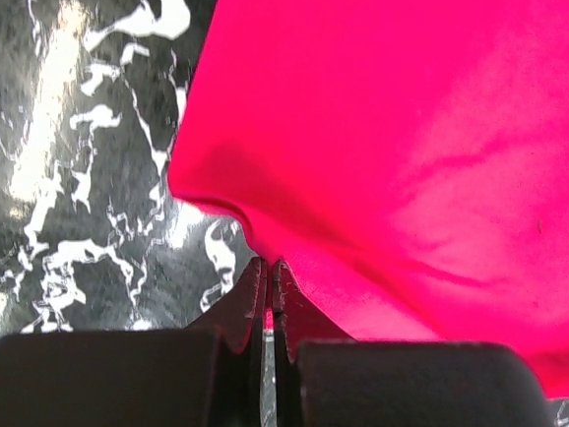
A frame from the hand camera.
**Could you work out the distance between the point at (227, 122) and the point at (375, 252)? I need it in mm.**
I'd say 134 millimetres.

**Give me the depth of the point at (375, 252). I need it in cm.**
Maybe 26.4 centimetres.

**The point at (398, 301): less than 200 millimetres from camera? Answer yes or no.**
No

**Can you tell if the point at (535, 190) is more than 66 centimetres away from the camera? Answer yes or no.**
No

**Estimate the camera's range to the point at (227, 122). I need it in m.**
The camera is 0.199 metres from the point at (227, 122).

